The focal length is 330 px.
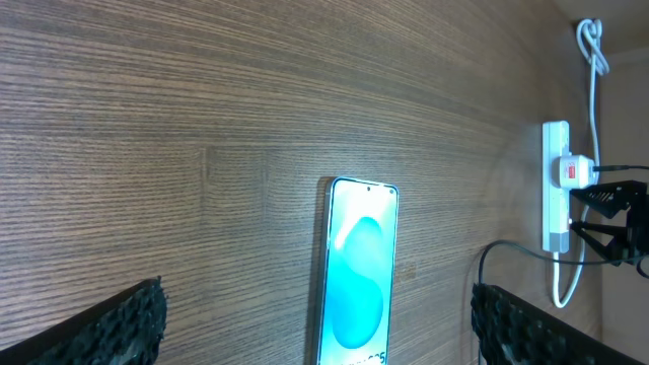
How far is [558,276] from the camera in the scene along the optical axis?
53.6cm

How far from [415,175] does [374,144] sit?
59 millimetres

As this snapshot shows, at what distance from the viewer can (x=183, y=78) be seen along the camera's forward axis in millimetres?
169

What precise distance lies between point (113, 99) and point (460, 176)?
31.4cm

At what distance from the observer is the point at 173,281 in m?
0.165

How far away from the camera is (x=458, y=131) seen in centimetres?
34.8

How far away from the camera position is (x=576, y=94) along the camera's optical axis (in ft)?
2.099

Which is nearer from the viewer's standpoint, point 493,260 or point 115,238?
point 115,238

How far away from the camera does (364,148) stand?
25.5cm

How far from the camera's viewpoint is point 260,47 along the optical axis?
0.198 meters

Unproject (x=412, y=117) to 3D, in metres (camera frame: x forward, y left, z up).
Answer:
(0.295, -0.078, 0.060)

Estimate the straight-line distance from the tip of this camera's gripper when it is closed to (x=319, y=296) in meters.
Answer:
0.133

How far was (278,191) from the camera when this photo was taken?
0.674ft

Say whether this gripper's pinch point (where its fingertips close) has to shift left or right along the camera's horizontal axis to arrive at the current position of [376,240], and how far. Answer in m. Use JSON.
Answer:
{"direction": "right", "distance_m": 0.040}

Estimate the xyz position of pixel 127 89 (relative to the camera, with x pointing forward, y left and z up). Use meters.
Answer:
(0.153, 0.093, 0.044)

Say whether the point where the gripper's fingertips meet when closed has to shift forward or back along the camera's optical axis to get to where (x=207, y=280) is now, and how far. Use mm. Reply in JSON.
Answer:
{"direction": "forward", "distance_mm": 81}

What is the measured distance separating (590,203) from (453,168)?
30.7 centimetres

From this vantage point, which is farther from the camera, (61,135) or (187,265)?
(187,265)

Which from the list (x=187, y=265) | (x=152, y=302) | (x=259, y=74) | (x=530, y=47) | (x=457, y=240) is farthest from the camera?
(x=530, y=47)

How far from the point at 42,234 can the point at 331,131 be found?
0.546 feet

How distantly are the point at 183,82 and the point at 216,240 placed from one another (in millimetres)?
85

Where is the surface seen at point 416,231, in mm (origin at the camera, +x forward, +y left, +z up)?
(297, -82, -43)

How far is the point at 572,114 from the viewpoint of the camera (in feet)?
2.030

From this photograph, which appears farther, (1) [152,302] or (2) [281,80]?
(2) [281,80]

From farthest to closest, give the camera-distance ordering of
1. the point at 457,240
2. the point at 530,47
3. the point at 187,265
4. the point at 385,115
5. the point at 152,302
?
1. the point at 530,47
2. the point at 457,240
3. the point at 385,115
4. the point at 187,265
5. the point at 152,302

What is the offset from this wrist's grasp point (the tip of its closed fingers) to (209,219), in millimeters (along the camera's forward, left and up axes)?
(82, 62, 14)

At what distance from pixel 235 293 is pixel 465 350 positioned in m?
0.287
